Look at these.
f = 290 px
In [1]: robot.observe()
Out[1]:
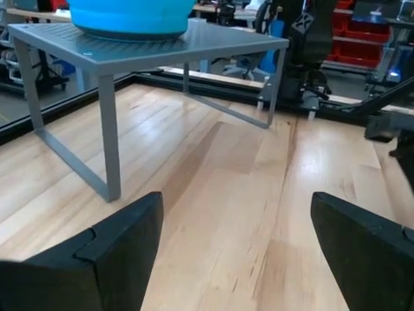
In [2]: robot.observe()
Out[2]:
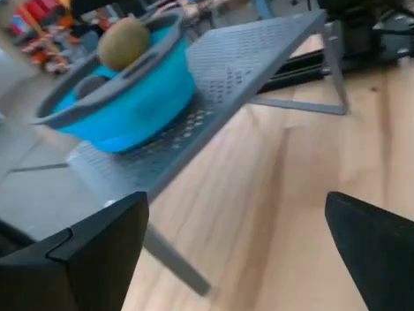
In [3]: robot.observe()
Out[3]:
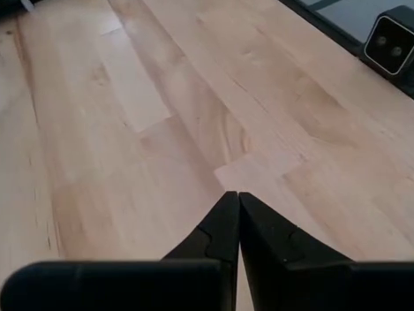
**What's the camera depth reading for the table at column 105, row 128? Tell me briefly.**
Estimated at 0.301 metres.

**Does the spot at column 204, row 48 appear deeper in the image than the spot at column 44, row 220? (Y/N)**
Y

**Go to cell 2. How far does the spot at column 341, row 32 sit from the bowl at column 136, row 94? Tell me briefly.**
roughly 0.373 metres

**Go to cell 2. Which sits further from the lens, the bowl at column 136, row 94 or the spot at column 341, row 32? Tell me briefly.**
It's the spot at column 341, row 32.

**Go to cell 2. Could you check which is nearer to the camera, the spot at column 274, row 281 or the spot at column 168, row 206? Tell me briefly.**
The spot at column 274, row 281 is closer.

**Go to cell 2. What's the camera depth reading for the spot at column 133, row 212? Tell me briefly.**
Roughly 0.091 metres.

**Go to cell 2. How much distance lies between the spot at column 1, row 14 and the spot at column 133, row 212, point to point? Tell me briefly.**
Somewhere around 5.232 metres.

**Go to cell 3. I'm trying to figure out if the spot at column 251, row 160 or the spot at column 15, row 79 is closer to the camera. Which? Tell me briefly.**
That would be the spot at column 251, row 160.

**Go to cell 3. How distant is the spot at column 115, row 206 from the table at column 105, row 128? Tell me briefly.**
Just about 0.092 metres.

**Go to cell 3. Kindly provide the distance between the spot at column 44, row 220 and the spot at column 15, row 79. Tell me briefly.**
Straight line: 0.222 metres.

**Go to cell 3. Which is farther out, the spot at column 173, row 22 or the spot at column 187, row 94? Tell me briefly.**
I think the spot at column 173, row 22.

